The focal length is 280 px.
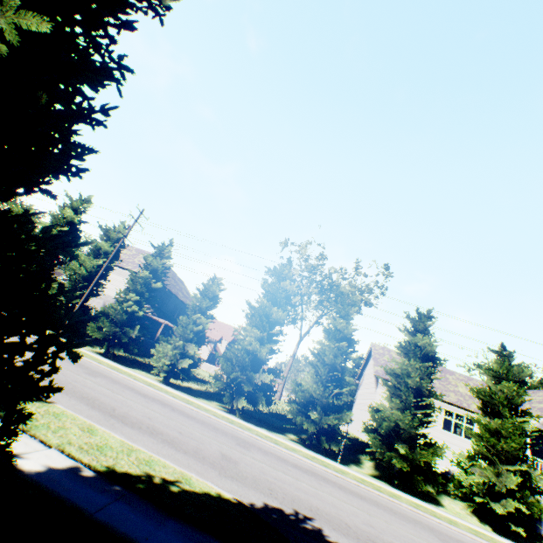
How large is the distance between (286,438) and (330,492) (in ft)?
29.3

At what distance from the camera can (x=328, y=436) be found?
701 inches

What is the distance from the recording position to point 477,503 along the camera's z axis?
16.6 meters

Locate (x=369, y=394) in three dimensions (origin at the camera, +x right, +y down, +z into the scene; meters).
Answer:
(10.63, 13.40, 30.57)

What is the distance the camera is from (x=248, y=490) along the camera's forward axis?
7335 millimetres

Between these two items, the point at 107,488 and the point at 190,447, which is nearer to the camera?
the point at 107,488

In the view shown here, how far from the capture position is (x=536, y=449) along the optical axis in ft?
77.2

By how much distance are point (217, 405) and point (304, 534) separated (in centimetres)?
1584

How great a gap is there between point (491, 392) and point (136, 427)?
72.7 ft

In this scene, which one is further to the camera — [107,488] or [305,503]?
[305,503]

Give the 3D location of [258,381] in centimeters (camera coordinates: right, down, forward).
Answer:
(-90, 762, 1941)

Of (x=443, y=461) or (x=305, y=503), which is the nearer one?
(x=305, y=503)

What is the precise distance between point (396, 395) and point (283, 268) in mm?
12042

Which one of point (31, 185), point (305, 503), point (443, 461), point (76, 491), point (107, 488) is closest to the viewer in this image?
point (31, 185)

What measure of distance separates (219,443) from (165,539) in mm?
7179

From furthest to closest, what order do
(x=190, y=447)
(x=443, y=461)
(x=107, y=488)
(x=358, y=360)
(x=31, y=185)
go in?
(x=358, y=360)
(x=443, y=461)
(x=190, y=447)
(x=107, y=488)
(x=31, y=185)

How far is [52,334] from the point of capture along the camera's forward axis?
328 cm

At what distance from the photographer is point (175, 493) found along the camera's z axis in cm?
548

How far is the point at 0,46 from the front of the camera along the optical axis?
192cm

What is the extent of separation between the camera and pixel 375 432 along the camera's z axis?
18.5 meters

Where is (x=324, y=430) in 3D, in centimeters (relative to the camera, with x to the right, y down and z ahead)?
(355, 1060, 1875)

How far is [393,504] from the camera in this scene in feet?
42.0

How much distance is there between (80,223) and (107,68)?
29711 mm
